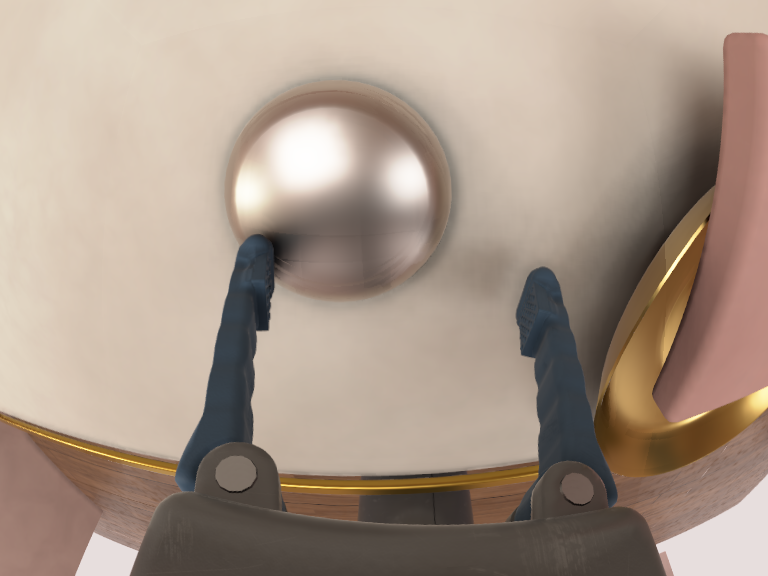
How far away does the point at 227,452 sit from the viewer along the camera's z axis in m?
0.067

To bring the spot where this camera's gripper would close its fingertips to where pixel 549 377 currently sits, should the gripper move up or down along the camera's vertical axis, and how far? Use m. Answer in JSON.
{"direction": "down", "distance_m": 0.037}

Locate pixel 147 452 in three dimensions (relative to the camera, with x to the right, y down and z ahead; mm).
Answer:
(-275, 191, 324)

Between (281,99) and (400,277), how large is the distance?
0.339 feet

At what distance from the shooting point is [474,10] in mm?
129

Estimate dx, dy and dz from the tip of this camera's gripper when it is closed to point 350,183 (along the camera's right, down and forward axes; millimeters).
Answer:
(-23, -41, -23)

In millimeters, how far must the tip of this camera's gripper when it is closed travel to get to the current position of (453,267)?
37

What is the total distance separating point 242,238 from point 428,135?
103mm

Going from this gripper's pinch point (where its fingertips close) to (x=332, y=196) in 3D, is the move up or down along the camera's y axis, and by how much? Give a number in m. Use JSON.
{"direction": "up", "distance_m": 0.036}

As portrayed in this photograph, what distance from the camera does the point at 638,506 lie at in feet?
4.547

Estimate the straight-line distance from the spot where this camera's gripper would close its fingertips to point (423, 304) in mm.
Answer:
39

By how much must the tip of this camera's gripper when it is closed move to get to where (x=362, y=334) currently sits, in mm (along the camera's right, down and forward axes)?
(-22, 34, 45)

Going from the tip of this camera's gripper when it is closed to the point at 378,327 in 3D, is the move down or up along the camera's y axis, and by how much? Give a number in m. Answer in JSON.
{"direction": "down", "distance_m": 0.030}

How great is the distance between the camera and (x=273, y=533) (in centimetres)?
4.6

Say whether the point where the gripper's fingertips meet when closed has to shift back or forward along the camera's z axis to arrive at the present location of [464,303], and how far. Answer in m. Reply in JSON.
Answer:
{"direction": "forward", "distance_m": 0.032}

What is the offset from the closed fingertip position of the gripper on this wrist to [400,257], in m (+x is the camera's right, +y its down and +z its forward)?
(0.000, -0.009, -0.006)

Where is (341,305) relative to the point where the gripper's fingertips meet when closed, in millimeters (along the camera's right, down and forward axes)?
(-34, 16, 35)

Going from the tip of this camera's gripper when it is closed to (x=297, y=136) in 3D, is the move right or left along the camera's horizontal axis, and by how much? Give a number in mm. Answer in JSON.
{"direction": "left", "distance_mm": 46}

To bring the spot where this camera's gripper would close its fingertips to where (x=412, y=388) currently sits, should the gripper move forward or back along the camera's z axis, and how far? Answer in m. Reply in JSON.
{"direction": "forward", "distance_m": 0.068}

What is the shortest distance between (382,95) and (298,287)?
0.103 m
